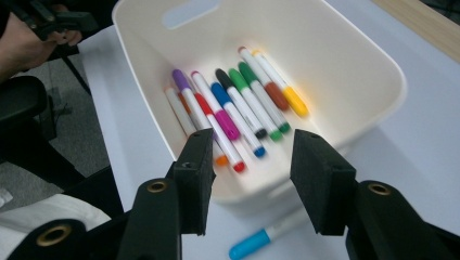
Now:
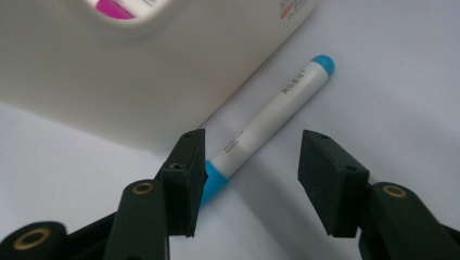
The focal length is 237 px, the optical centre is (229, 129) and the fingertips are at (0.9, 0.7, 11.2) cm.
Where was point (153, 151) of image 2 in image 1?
[235, 214]
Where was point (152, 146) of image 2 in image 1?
[233, 210]
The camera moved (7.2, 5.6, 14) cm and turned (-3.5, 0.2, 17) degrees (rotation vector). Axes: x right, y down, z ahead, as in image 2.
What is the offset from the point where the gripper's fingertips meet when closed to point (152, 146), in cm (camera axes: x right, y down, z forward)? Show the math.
Match in image 1: (233, 210)
Lens distortion: small
Without the rotation = (233, 210) rotated by (3.5, -0.2, -17) degrees = (253, 190)
Disparity in x = 253 - 152 = 101 px
Pixels from centre = 253 - 229 = 24 px
Depth = (focal length * move right - pixels from centre * move ahead) / disparity = (237 * 7.2 - 24 * 14) / 101 = (1706.4 - 336) / 101 = 1370.4 / 101 = 13.6 cm
Right of the camera = (x - centre x) * depth / focal length = (152 - 229) * 13.6 / 237 = -4.4 cm
Down from the camera = (y - centre y) * depth / focal length = (146 - 129) * 13.6 / 237 = 1.0 cm
From the fingertips = (right, down, depth) - fingertips = (-4.4, 1.0, 13.6) - (0.9, 0.7, 11.2) = (-5.3, 0.3, 2.4) cm
Between the fingers? no
